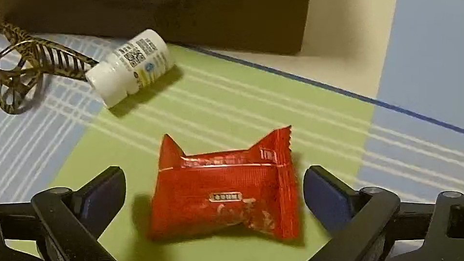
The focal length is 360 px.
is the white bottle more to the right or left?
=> left
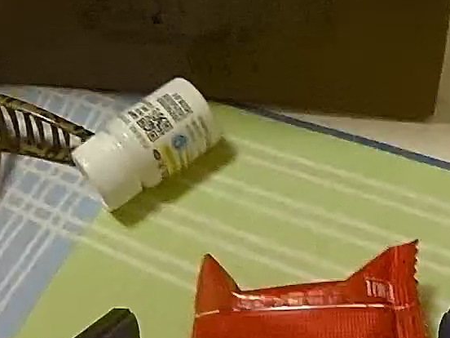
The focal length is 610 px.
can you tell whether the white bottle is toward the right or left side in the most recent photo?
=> left
